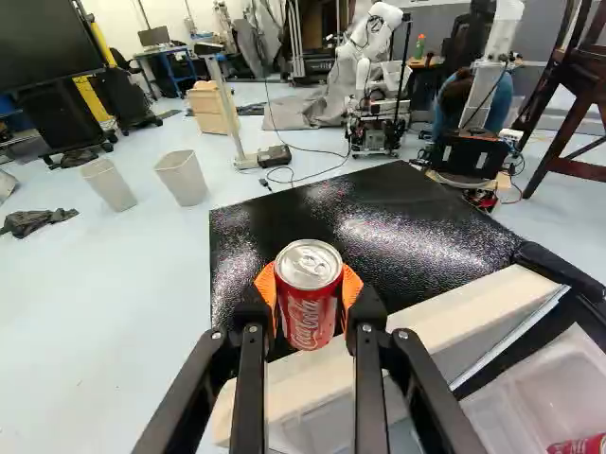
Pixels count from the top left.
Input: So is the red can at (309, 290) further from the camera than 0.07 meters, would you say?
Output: Yes
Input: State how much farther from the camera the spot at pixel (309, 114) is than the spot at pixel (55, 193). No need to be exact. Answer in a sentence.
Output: The gap is 1.0 meters.
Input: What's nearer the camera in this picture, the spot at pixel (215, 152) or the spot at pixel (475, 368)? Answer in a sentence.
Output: That would be the spot at pixel (475, 368).
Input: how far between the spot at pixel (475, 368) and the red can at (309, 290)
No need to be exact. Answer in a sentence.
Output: They're about 0.5 meters apart.
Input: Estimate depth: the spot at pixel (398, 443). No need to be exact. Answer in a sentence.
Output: It's 0.8 meters away.
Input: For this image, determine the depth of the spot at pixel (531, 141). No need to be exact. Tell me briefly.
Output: Roughly 2.4 meters.
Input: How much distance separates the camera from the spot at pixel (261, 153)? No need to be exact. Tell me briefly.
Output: 2.4 meters or so.
